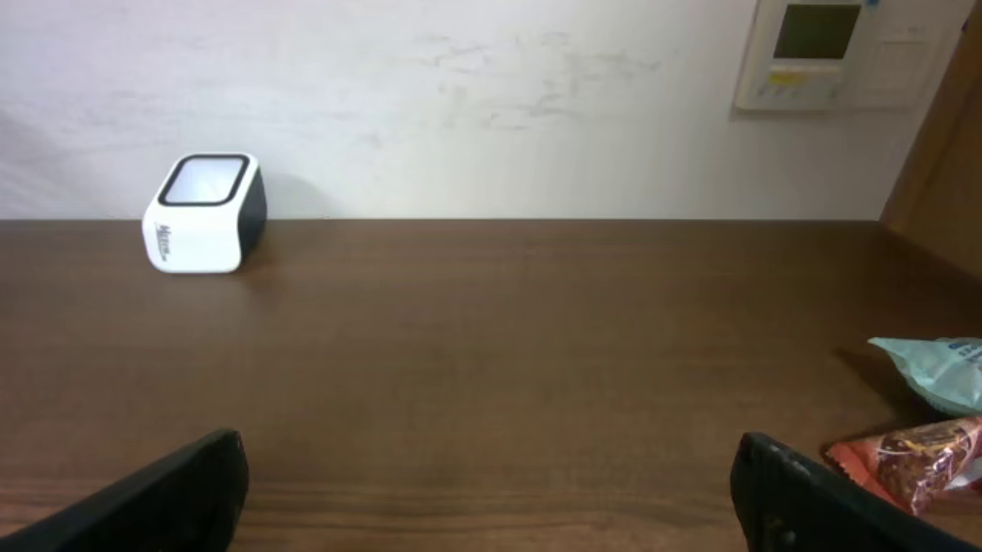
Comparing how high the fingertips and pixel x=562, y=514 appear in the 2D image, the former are higher.
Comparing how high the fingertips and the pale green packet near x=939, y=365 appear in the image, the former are lower.
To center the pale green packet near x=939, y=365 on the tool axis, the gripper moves 30.3 centimeters right and 12.2 centimeters down.
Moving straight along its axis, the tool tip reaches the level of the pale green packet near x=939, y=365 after 20.7 centimeters.
